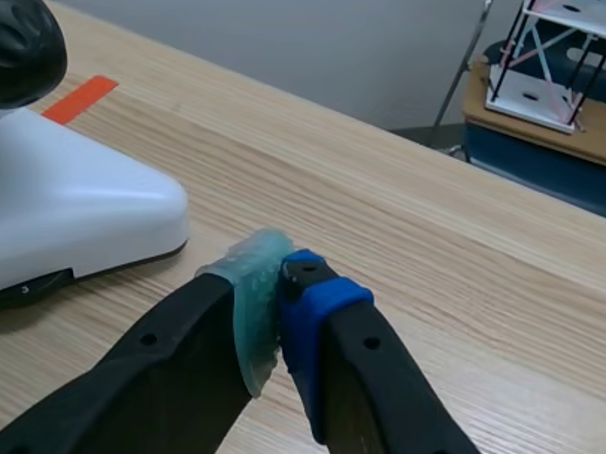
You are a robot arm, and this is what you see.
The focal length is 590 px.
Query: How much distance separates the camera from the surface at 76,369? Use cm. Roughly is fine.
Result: 28
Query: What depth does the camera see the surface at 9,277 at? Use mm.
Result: 281
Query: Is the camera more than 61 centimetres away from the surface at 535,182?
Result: yes
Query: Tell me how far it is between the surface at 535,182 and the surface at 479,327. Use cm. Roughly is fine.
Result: 70
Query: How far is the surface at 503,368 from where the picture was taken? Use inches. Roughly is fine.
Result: 12
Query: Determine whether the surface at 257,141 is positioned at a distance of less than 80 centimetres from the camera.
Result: yes
